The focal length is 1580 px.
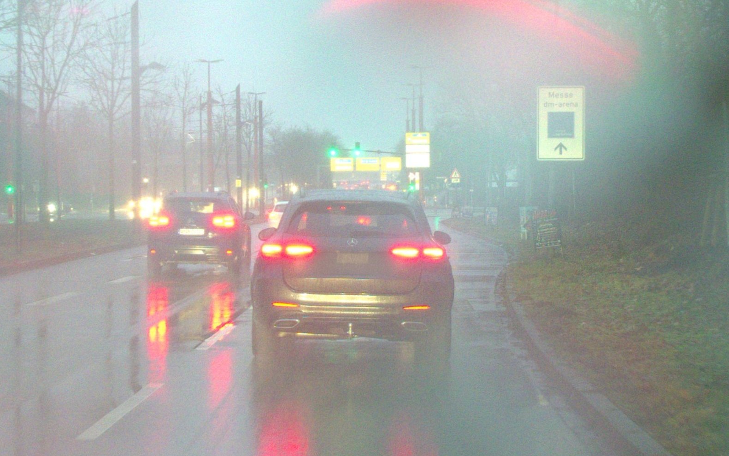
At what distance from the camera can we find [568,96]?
119ft

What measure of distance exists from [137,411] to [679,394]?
3869mm

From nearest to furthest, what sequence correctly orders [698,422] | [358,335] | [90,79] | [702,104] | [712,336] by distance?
[698,422]
[358,335]
[712,336]
[702,104]
[90,79]

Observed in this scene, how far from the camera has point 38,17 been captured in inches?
1304

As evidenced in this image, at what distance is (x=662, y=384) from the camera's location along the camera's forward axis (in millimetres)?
12155

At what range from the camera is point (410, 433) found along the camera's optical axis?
13634 mm

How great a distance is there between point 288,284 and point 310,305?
10.4 inches

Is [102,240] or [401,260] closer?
[401,260]

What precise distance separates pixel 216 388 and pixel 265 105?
246 centimetres

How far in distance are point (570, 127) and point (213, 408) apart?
23746 mm

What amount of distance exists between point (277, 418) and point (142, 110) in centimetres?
3899

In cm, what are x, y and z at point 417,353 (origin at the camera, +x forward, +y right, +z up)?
(1364, 46, -108)

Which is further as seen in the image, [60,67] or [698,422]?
[60,67]

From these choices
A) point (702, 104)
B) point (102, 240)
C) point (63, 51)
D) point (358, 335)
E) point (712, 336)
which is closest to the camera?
point (358, 335)

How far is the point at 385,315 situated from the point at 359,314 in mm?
226

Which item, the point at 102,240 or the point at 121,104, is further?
the point at 121,104

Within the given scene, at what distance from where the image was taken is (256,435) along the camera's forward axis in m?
13.5

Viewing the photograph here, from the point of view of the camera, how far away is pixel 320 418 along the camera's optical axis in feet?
44.6

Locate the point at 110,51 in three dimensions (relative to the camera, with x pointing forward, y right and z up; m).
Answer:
(41.44, -6.67, 4.61)

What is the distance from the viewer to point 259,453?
44.4 feet

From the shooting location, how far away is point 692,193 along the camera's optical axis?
118ft

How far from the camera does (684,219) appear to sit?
35.9 meters

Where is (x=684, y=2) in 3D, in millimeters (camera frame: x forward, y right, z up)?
(35458, 7182, 5022)
